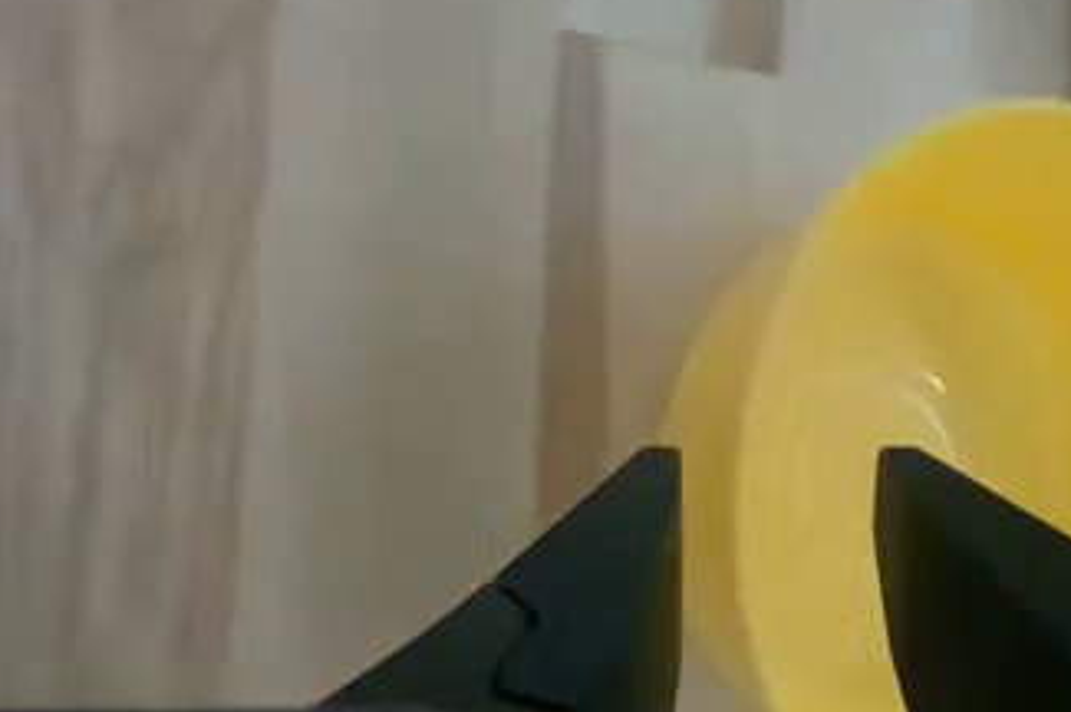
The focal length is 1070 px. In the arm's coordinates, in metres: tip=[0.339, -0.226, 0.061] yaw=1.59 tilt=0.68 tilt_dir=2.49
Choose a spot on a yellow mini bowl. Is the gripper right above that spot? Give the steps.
Yellow mini bowl: at (1046, 440)
Where the gripper would land: (560, 501)
Gap right in the image ≈ 0.098 m
Gap up in the image ≈ 0.011 m
Image right, in the arm's axes = (cos(yaw), sin(yaw)) = (cos(1.59), sin(1.59)) = (-0.019, 1.000)
Image up, in the arm's axes = (-sin(yaw), cos(yaw)) = (-1.000, -0.019)
Move = gap right * image right + gap up * image up = 0.098 * (-0.019, 1.000) + 0.011 * (-1.000, -0.019) = (-0.013, 0.098) m
Target = tip + move = (0.339, -0.226) + (-0.013, 0.098) = (0.326, -0.128) m
Distance to move = sqrt((-0.013)^2 + 0.098^2) = 0.099 m
Lined up (within 0.02 m)? 0.099 >= 0.02, so no
